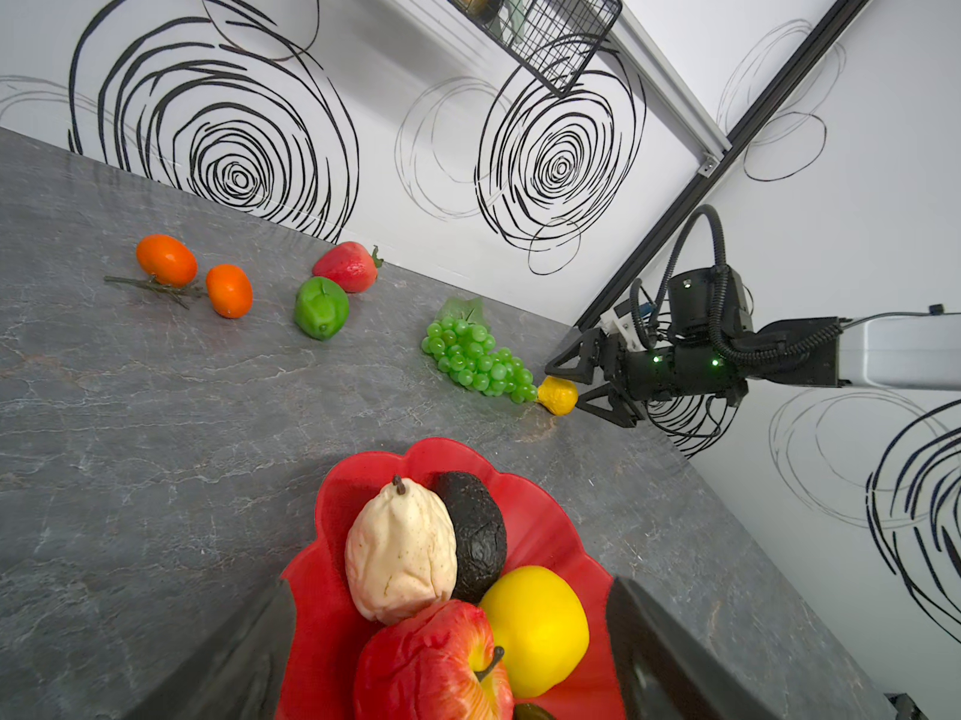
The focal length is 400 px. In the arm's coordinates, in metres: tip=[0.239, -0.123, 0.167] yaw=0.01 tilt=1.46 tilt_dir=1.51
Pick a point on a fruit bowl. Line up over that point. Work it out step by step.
Fruit bowl: pixel (333, 631)
Where the gripper would land: below the image
Offset right in the image: about 0.017 m
Offset up in the image: about 0.055 m
Image right, in the arm's axes = (cos(yaw), sin(yaw)) = (cos(0.01), sin(0.01)) = (1.000, 0.010)
Image up, in the arm's axes = (-sin(yaw), cos(yaw)) = (-0.010, 1.000)
Move = offset right * image right + offset up * image up = 0.017 * (1.000, 0.010) + 0.055 * (-0.010, 1.000) = (0.016, 0.055) m
New position = tip + move = (0.239, -0.123) + (0.016, 0.055) = (0.255, -0.068) m
Length of the move = sqrt(0.016^2 + 0.055^2) = 0.057 m
Already lined up (within 0.02 m)? 0.057 >= 0.02, so no
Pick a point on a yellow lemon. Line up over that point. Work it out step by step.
Yellow lemon: pixel (534, 608)
Where the gripper would land: below the image
Offset right in the image: about 0.121 m
Offset up in the image: about 0.072 m
Image right, in the arm's axes = (cos(yaw), sin(yaw)) = (cos(0.01), sin(0.01)) = (1.000, 0.010)
Image up, in the arm's axes = (-sin(yaw), cos(yaw)) = (-0.010, 1.000)
Move = offset right * image right + offset up * image up = 0.121 * (1.000, 0.010) + 0.072 * (-0.010, 1.000) = (0.120, 0.073) m
New position = tip + move = (0.239, -0.123) + (0.120, 0.073) = (0.359, -0.050) m
Length of the move = sqrt(0.120^2 + 0.073^2) = 0.140 m
Already lined up (within 0.02 m)? 0.140 >= 0.02, so no
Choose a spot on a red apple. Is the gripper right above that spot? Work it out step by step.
Red apple: pixel (429, 673)
Where the gripper would land: below the image
Offset right in the image: about 0.048 m
Offset up in the image: about 0.027 m
Image right, in the arm's axes = (cos(yaw), sin(yaw)) = (cos(0.01), sin(0.01)) = (1.000, 0.010)
Image up, in the arm's axes = (-sin(yaw), cos(yaw)) = (-0.010, 1.000)
Move = offset right * image right + offset up * image up = 0.048 * (1.000, 0.010) + 0.027 * (-0.010, 1.000) = (0.048, 0.027) m
New position = tip + move = (0.239, -0.123) + (0.048, 0.027) = (0.287, -0.096) m
Length of the move = sqrt(0.048^2 + 0.027^2) = 0.055 m
Lined up (within 0.02 m)? 0.055 >= 0.02, so no
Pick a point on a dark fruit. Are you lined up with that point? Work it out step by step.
Dark fruit: pixel (474, 511)
Where the gripper would land: below the image
Offset right in the image: about 0.084 m
Offset up in the image: about 0.126 m
Image right, in the arm's axes = (cos(yaw), sin(yaw)) = (cos(0.01), sin(0.01)) = (1.000, 0.010)
Image up, in the arm's axes = (-sin(yaw), cos(yaw)) = (-0.010, 1.000)
Move = offset right * image right + offset up * image up = 0.084 * (1.000, 0.010) + 0.126 * (-0.010, 1.000) = (0.083, 0.127) m
New position = tip + move = (0.239, -0.123) + (0.083, 0.127) = (0.322, 0.004) m
Length of the move = sqrt(0.083^2 + 0.127^2) = 0.152 m
Lined up (within 0.02 m)? 0.152 >= 0.02, so no
